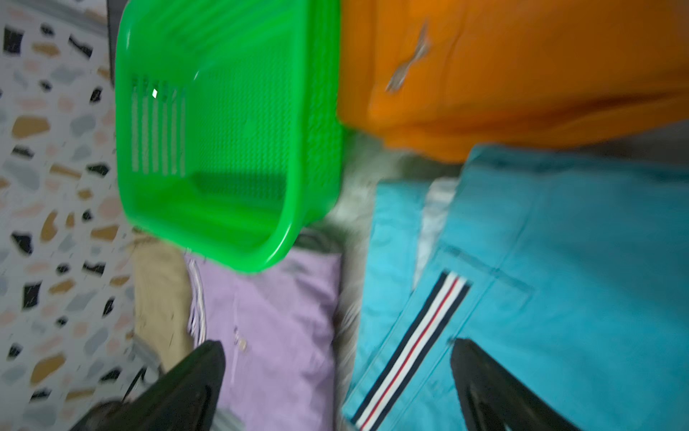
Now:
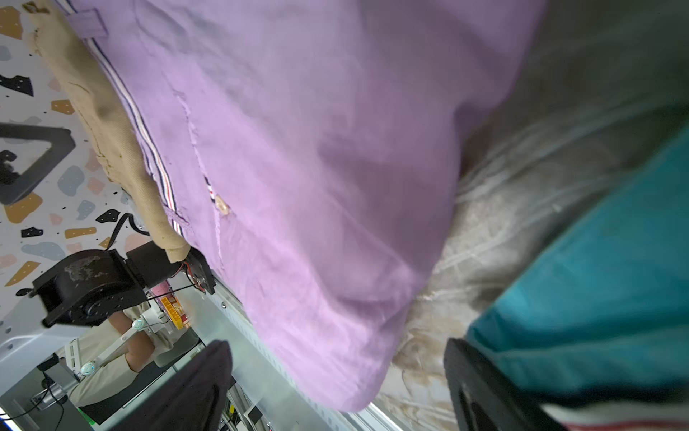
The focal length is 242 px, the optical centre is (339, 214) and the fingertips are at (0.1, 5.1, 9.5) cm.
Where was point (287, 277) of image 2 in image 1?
[278, 376]
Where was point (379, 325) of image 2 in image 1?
[315, 386]
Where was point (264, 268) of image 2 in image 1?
[264, 376]
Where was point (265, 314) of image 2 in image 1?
[262, 411]
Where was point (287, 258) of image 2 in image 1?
[279, 365]
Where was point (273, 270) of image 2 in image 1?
[270, 376]
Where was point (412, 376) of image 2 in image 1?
out of view
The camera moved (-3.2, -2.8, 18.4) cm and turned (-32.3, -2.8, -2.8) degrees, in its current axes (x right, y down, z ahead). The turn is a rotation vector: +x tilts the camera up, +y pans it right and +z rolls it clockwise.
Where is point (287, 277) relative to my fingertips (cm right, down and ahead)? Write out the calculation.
Match in image 1: (278, 376)
Lens distortion: small, but non-square pixels can throw off triangulation
Depth by eye ≈ 12.5 cm
Right of the camera ≈ -2.7 cm
Down from the camera ≈ 3.0 cm
Offset = (right, down, depth) − fingertips = (-2.7, 3.0, 12.5) − (0.1, 5.1, 9.5) = (-2.8, -2.1, 3.0) cm
Between the fingers? no
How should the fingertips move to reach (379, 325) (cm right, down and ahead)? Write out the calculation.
Match in image 1: (315, 386)
Lens distortion: small, but non-square pixels can throw off triangulation
Depth by eye ≈ 9.3 cm
Right of the camera ≈ 1.5 cm
Down from the camera ≈ 4.0 cm
Offset = (right, down, depth) − fingertips = (1.5, 4.0, 9.3) − (0.1, 5.1, 9.5) = (1.4, -1.1, -0.2) cm
Between the fingers? maybe
